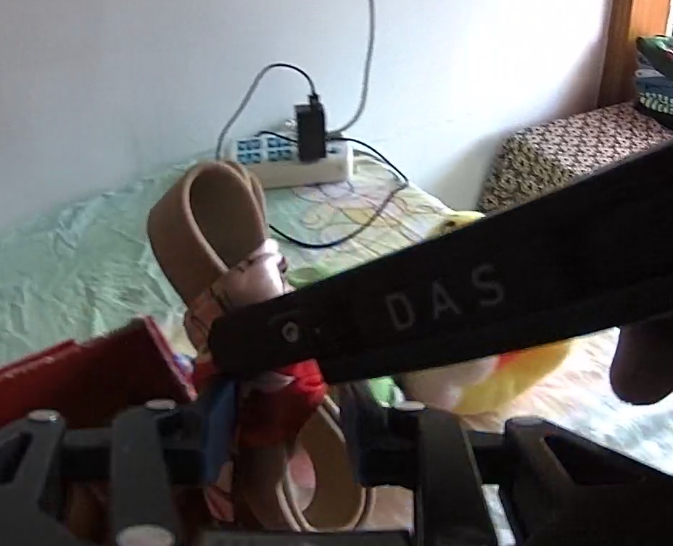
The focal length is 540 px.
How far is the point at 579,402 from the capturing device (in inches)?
16.41

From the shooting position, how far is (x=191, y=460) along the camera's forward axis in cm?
9.5

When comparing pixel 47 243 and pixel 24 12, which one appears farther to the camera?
pixel 47 243

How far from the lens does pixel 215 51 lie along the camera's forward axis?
68.4cm

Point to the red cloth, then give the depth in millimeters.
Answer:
(283, 400), 129 millimeters

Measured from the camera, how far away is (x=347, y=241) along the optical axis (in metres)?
0.598

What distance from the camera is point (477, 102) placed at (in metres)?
1.039

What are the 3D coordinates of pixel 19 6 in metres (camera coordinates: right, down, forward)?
(-0.370, -0.312, 0.498)

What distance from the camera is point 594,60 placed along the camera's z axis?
1.214 metres

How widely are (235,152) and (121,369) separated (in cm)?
42.9

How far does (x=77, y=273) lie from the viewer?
22.27 inches

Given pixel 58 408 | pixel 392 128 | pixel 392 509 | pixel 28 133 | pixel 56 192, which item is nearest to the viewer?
pixel 58 408

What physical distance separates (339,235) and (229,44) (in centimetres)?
32.2

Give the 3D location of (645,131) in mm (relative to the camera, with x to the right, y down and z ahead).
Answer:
(751, -331, 1116)

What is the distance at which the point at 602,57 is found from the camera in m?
1.230

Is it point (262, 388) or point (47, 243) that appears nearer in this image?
point (262, 388)

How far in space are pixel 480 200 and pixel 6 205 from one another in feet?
3.180

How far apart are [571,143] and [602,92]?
1.243ft
